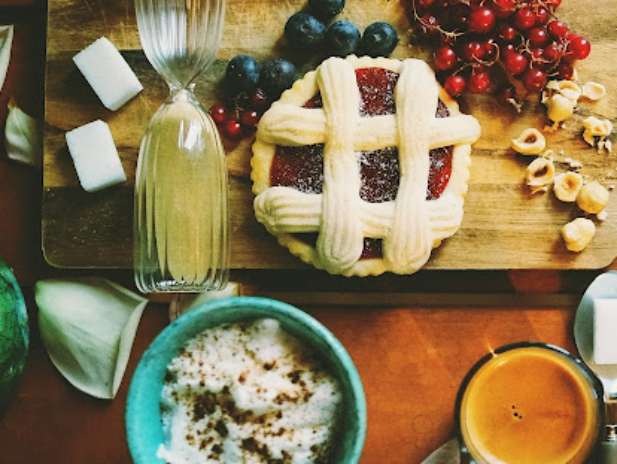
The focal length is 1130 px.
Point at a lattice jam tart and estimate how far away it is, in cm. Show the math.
Position in the image: (362, 166)
Edge pixels: (270, 232), (452, 100)
Size in the image = sqrt((452 - 270)^2 + (232 - 100)^2) = 225 px
Actual size: about 9.4 cm
Distance from the camera = focal length * actual size / size in the image = 1130 * 9.4 / 225 = 47.2 cm
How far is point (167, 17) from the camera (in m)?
0.477
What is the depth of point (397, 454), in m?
0.498
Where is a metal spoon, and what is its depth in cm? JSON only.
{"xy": [610, 452], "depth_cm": 48.0}
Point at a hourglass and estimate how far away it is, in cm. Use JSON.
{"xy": [179, 121], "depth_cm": 47.2}
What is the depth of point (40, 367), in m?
0.501
